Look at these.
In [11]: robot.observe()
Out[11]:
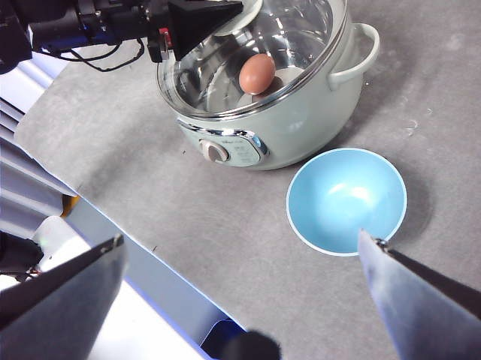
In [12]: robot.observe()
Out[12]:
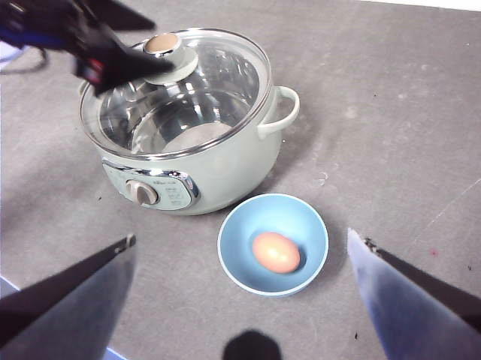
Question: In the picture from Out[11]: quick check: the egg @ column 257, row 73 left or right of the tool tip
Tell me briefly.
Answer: I'd say right.

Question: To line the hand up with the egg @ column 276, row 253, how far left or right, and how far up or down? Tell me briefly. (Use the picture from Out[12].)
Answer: That's 3.4 cm right and 14.2 cm down.

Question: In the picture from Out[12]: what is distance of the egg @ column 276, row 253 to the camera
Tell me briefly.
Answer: Depth: 37.8 cm.

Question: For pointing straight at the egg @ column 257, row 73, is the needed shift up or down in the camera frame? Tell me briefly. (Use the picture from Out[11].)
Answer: That's a move up.

